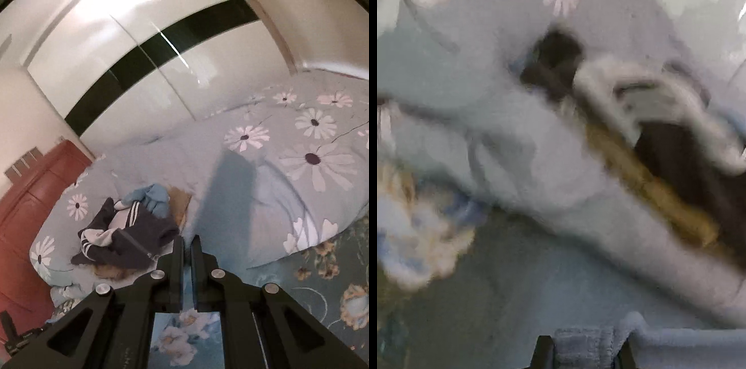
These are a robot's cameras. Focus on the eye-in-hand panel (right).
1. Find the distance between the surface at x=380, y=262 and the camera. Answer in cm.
26.2 centimeters
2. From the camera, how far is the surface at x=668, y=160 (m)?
0.341 meters
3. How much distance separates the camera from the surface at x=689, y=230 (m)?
0.325 meters
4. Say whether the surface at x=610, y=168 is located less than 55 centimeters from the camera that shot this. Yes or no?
Yes
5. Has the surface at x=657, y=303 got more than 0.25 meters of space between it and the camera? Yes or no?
Yes
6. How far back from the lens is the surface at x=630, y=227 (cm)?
31.8 centimeters
